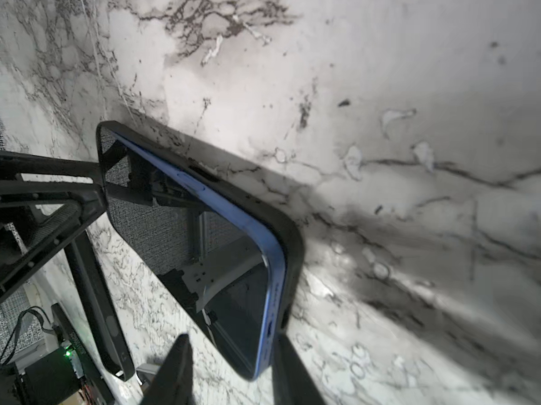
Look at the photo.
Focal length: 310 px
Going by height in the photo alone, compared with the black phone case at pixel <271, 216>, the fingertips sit lower.
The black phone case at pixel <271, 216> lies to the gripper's right.
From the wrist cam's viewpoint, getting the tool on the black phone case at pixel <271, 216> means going up.
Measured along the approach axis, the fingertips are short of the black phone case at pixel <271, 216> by 3 centimetres.
